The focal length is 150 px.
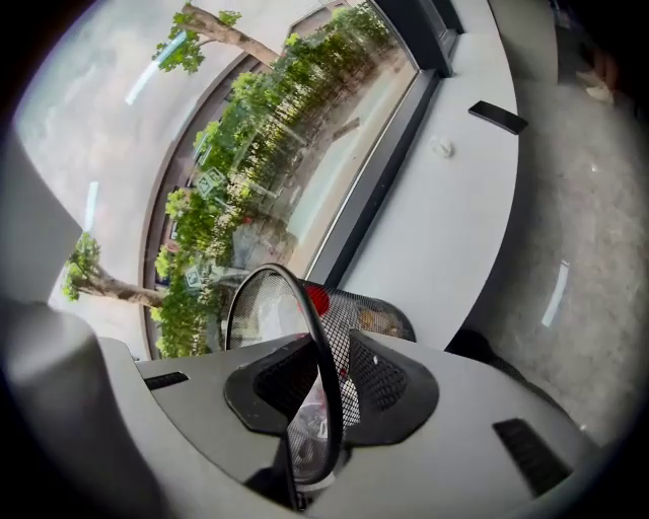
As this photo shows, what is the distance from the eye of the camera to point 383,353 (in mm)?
69

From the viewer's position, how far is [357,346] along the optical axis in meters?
0.088

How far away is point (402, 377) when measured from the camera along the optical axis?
0.172ft

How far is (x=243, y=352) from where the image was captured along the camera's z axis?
6.7 cm

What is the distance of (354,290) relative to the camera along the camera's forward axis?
1.121 feet
